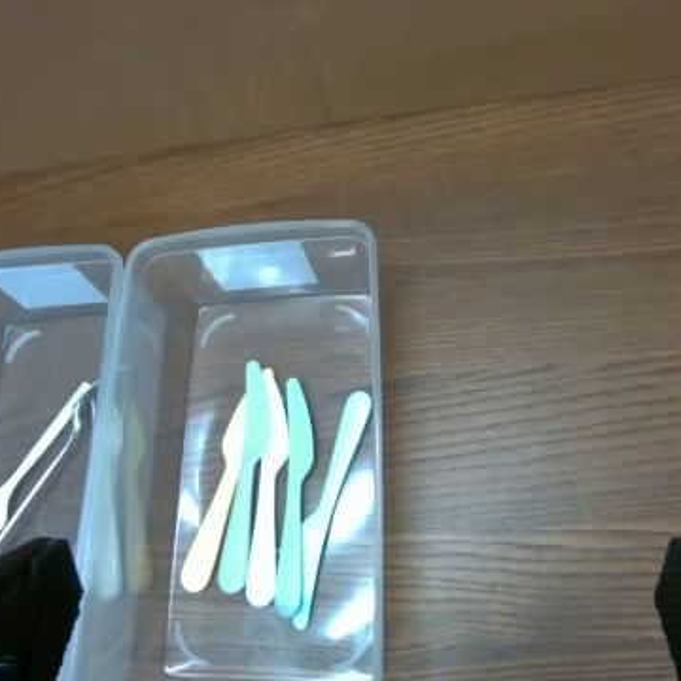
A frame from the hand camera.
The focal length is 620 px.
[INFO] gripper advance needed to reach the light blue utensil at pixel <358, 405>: 33.9 cm
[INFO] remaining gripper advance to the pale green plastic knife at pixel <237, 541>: 27.8 cm
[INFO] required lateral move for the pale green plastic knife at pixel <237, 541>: left
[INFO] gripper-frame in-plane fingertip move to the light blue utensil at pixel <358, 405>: left: 0.3 cm, then down: 17.4 cm
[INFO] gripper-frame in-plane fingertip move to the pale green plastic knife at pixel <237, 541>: left: 9.3 cm, then down: 25.5 cm
